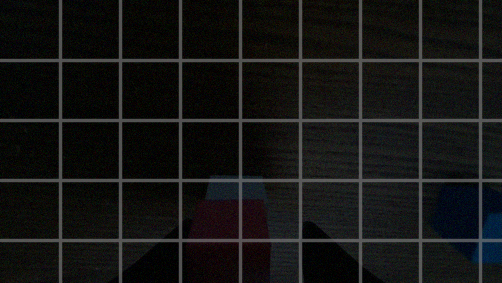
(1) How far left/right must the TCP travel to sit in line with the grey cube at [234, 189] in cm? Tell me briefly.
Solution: Approximately 0.6 cm left.
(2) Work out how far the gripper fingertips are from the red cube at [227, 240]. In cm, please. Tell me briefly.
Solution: Distance is 2.8 cm.
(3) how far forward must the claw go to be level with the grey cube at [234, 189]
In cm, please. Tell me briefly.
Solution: About 1.8 cm along the axis.
